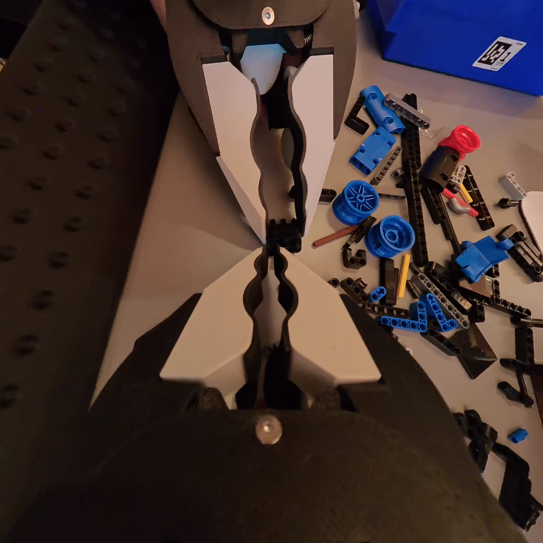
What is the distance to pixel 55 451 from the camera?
105 mm

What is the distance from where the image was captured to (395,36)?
9.79 inches

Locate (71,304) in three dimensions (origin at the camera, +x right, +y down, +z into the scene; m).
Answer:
(-0.104, 0.017, 0.118)

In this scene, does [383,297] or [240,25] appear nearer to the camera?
[240,25]

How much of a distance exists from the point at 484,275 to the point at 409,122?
0.169m

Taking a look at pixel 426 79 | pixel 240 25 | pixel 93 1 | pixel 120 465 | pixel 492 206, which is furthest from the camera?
pixel 426 79

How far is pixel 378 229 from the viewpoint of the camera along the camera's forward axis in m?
0.176

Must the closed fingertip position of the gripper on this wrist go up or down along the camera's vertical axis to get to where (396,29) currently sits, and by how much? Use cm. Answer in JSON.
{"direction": "up", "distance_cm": 24.1}

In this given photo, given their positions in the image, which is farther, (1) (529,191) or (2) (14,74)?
(1) (529,191)

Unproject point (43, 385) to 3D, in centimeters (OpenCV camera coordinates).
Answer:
(-10.6, 5.3, 10.6)

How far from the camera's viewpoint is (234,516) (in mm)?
38

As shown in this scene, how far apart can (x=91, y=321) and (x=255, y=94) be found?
0.150 meters

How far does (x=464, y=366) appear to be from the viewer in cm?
17.6

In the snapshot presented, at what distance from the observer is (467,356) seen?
177mm

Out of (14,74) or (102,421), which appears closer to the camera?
(102,421)

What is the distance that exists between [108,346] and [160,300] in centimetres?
3.7

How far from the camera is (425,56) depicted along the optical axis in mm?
269

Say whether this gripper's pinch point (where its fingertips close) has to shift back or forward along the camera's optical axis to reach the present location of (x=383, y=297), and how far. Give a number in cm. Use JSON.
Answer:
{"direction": "forward", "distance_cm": 2.4}

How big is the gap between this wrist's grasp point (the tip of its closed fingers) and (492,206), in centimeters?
25.4

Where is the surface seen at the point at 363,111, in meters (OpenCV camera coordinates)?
(0.097, -0.167, 0.238)

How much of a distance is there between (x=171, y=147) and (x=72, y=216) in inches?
3.48

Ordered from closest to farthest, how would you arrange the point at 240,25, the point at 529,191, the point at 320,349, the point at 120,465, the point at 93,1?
the point at 120,465 → the point at 320,349 → the point at 240,25 → the point at 93,1 → the point at 529,191

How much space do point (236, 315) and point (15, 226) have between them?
0.135 meters

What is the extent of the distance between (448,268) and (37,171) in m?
0.305

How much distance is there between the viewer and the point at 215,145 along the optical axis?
12.7cm

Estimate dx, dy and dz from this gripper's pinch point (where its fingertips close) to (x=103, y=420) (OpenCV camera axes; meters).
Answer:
(-0.040, 0.050, -0.098)

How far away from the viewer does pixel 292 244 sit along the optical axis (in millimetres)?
160
